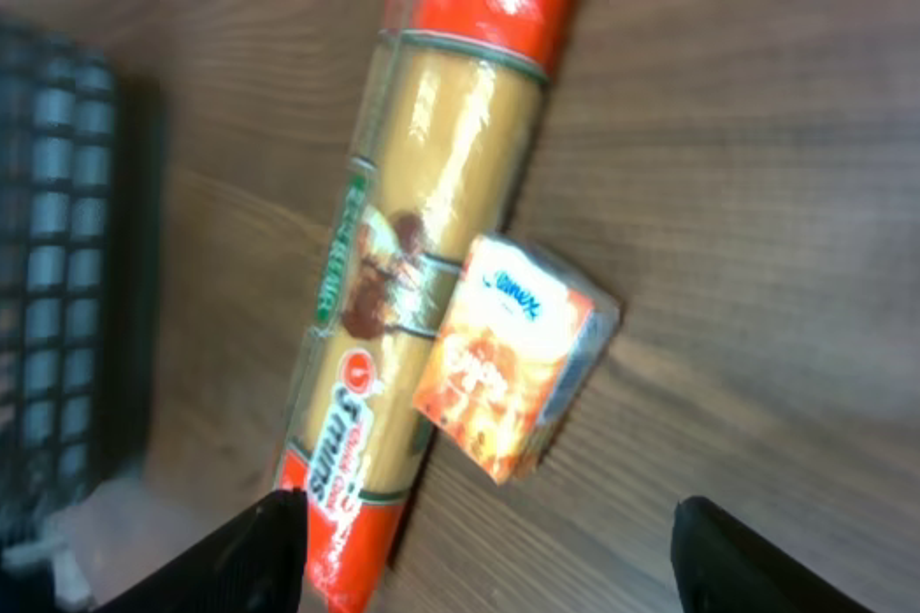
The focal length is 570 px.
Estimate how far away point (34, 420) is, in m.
0.394
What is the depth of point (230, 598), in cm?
7.0
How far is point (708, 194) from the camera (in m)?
0.183
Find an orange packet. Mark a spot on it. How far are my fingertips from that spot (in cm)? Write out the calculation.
Where the fingertips would meet: at (490, 523), depth ≈ 9.5 cm
Orange packet: at (529, 324), depth ≈ 18.7 cm
Forward = object depth - fingertip depth = 18.7 - 9.5 = 9.2 cm
Right of the fingertips ≈ 1.2 cm
Down from the fingertips ≈ -3.1 cm
Total distance = √(forward² + right² + down²) = √(9.2² + 1.2² + (-3.1)²) = 9.8 cm
